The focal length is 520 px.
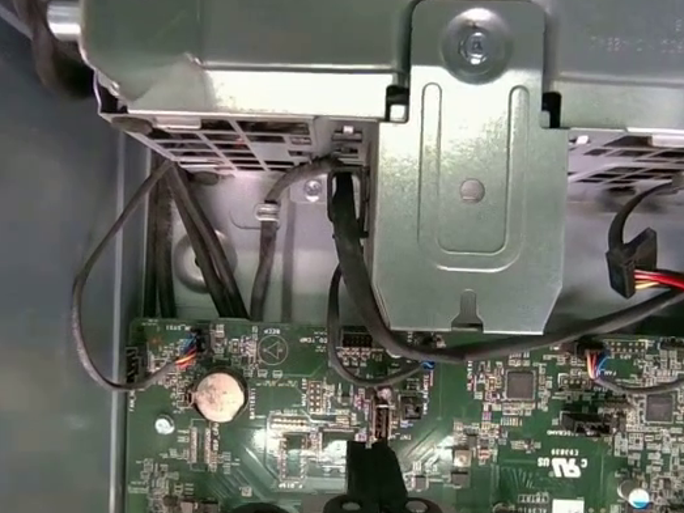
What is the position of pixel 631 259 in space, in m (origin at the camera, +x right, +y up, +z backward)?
(0.096, -0.001, -0.173)

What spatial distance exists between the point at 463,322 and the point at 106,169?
0.140 meters

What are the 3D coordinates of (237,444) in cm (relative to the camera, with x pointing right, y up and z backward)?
(-4.4, -7.8, -21.2)

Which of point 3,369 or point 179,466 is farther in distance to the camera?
point 179,466

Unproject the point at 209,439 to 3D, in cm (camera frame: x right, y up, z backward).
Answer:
(-5.5, -7.6, -21.2)

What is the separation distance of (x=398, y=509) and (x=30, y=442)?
110 millimetres

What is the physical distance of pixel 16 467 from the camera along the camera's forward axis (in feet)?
0.459

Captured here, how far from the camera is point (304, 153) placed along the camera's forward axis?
0.591ft

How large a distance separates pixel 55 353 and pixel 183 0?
113 millimetres

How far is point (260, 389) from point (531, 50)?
157 mm

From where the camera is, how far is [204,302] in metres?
0.229

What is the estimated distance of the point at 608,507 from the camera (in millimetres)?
214

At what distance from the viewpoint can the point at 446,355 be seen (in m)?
0.187

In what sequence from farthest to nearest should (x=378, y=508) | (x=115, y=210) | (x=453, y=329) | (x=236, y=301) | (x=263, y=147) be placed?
(x=236, y=301), (x=115, y=210), (x=263, y=147), (x=453, y=329), (x=378, y=508)

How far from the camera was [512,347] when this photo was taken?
0.670 ft

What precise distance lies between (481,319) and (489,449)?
0.108 m

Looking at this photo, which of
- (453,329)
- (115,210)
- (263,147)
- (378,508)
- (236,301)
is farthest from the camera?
(236,301)

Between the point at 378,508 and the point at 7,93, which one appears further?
the point at 7,93

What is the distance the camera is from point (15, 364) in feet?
0.459

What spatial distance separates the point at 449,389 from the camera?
214mm

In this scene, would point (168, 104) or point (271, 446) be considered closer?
point (168, 104)

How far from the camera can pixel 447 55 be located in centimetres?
13.2

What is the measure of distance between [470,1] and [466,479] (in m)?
0.177
